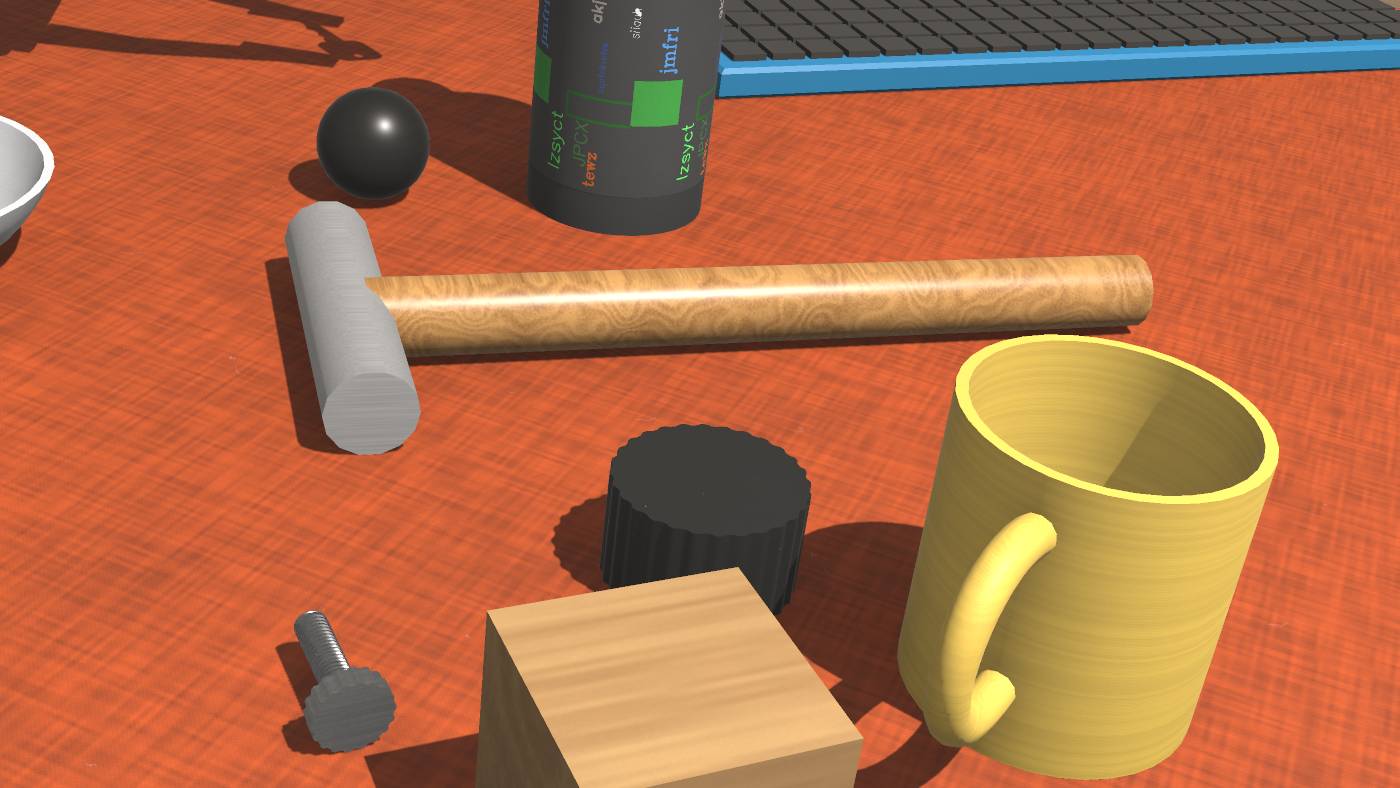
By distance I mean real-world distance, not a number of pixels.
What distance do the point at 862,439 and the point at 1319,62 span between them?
1.582 ft

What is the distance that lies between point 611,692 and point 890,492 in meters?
0.19

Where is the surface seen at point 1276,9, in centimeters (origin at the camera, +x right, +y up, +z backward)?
(30.5, 20.3, -91.8)

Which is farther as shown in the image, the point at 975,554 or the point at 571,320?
the point at 571,320

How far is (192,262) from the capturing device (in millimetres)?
570

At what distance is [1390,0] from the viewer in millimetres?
4181

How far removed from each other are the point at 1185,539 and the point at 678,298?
213mm

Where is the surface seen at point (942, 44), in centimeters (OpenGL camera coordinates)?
(11.2, 16.1, -80.2)

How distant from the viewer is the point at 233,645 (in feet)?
1.34

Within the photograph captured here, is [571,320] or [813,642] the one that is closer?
[813,642]

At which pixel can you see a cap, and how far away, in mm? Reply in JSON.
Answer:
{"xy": [705, 510], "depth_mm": 426}

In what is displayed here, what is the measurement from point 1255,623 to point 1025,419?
9.2 cm

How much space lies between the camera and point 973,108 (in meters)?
0.78

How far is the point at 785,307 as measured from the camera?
552mm

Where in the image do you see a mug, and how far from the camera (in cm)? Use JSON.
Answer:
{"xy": [1089, 552], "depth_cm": 37.1}

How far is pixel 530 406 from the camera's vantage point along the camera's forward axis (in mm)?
516

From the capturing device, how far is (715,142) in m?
0.71

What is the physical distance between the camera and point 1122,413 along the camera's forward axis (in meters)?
0.43
